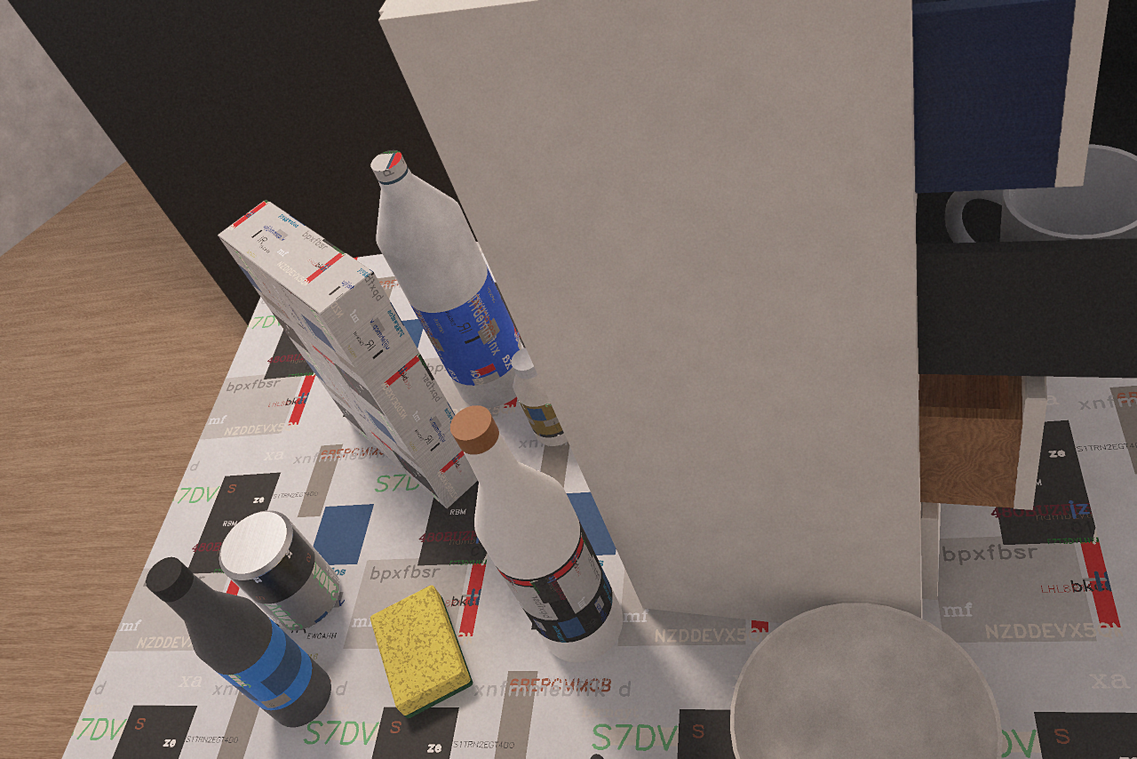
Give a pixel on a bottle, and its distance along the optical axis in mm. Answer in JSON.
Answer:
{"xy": [538, 545], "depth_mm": 744}

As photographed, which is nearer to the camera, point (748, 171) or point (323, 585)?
point (748, 171)

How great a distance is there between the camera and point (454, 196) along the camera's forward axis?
2.001 m

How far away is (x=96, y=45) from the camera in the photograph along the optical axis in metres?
1.821

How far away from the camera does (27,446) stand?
2463 millimetres

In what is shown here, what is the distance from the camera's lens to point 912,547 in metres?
0.712

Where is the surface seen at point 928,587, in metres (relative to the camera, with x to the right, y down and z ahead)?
(0.288, 0.166, 0.799)

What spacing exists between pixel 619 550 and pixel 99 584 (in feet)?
5.475

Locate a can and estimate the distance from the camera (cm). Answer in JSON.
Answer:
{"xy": [280, 570], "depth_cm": 91.4}

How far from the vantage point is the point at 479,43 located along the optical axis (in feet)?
1.533

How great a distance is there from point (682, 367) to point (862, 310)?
12.1 centimetres

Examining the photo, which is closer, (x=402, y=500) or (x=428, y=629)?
(x=428, y=629)

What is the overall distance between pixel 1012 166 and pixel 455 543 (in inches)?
26.41

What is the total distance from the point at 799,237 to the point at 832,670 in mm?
435

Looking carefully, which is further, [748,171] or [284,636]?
[284,636]

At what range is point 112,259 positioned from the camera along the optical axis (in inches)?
114.71

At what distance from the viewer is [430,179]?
197.3 cm

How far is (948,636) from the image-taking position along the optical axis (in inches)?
29.60

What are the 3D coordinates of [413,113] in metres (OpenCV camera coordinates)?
(-0.288, -0.494, 1.855)
